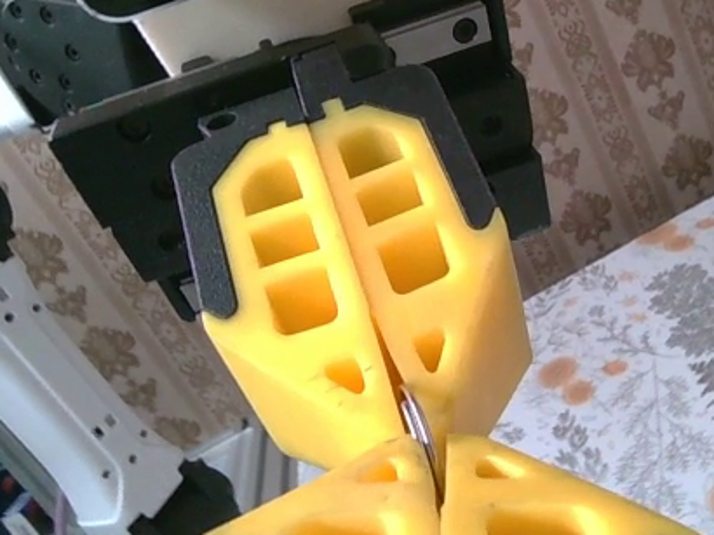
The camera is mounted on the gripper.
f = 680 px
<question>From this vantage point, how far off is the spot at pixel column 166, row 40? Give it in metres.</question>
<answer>0.153 metres, roughly.</answer>
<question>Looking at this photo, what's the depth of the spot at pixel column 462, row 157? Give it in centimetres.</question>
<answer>Somewhere near 11.6 centimetres.</answer>
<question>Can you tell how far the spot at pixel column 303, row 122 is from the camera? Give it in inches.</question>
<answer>Somewhere near 5.0 inches.</answer>
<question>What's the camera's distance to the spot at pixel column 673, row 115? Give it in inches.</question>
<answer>I'd say 30.0 inches.</answer>
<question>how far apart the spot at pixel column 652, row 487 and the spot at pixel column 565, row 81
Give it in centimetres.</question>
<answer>About 46.0 centimetres, straight-line.</answer>
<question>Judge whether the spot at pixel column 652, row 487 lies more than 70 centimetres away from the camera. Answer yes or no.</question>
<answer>no</answer>
